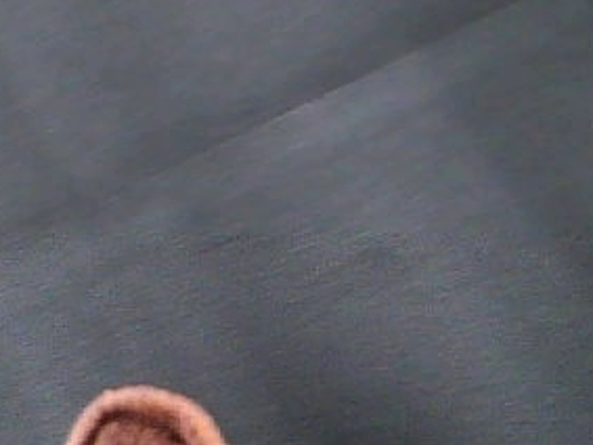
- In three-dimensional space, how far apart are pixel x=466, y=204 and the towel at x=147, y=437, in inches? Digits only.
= 18
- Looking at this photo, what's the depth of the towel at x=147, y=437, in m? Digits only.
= 0.11
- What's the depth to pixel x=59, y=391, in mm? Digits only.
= 502
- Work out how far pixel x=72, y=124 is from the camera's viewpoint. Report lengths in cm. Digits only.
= 57
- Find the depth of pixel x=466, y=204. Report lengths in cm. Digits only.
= 55
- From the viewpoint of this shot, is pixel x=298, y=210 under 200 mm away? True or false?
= false
